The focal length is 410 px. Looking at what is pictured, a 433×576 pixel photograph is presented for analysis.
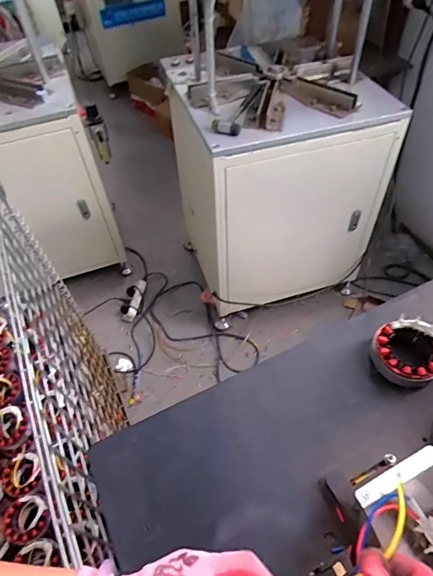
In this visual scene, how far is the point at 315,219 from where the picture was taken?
1.255 m

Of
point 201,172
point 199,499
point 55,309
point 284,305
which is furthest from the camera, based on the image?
point 284,305

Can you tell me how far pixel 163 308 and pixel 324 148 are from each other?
2.954ft

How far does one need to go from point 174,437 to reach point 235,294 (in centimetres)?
91.9

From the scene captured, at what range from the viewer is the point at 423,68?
1.469m

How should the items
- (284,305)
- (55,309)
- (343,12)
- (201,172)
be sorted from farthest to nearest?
(284,305)
(201,172)
(343,12)
(55,309)

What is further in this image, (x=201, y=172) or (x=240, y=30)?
(x=240, y=30)

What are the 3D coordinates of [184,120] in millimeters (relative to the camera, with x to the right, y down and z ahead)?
(-95, -501, 1220)

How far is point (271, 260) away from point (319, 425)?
0.870m

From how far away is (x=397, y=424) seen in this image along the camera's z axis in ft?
1.630

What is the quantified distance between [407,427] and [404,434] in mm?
12

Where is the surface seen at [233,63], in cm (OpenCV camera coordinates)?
(5.0, -67.3, 122.4)

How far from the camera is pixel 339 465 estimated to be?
47.5 centimetres

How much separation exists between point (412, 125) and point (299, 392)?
1537 millimetres

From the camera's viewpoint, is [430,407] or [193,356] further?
[193,356]

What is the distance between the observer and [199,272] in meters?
1.757

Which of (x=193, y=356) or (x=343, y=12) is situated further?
(x=193, y=356)

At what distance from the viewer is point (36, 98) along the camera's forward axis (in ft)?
4.293

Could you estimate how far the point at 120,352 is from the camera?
5.096 feet

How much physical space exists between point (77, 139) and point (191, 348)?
0.815 m

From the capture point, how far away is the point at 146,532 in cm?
44.4

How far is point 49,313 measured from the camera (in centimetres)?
93.1

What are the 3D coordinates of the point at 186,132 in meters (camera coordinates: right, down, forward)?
(-0.096, -0.490, 1.283)
